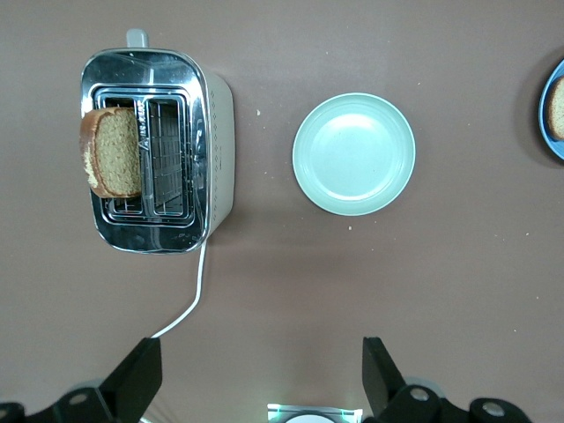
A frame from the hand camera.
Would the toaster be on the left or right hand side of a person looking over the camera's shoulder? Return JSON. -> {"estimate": "left"}
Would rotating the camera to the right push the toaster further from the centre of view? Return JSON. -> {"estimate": "yes"}
